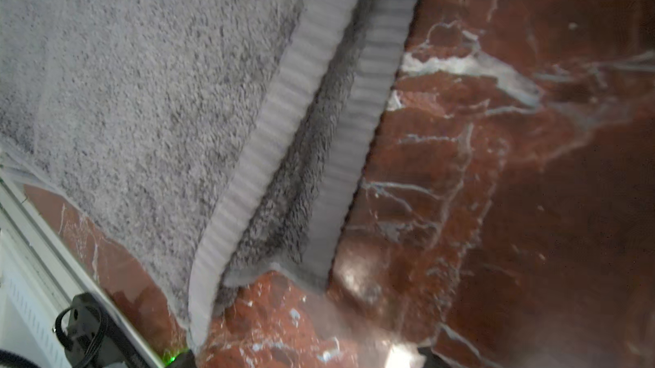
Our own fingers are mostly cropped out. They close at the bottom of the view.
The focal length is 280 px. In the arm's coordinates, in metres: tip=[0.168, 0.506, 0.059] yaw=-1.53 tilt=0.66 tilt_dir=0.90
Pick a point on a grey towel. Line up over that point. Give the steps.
Grey towel: pixel (192, 85)
Spot straight below the gripper: (347, 315)
Gap right in the image ≈ -0.059 m
Gap up in the image ≈ 0.100 m
Image right, in the arm's axes = (cos(yaw), sin(yaw)) = (cos(-1.53), sin(-1.53)) = (0.041, -0.999)
Image up, in the arm's axes = (-sin(yaw), cos(yaw)) = (0.999, 0.041)
Move = gap right × image right + gap up × image up = -0.059 × (0.041, -0.999) + 0.100 × (0.999, 0.041) = (0.097, 0.063) m
New position = tip + move = (0.168, 0.506) + (0.097, 0.063) = (0.265, 0.569) m
Distance to move = √(0.097² + 0.063²) = 0.116 m
Lined up already (within 0.02 m)? 0.116 ≥ 0.02, so no
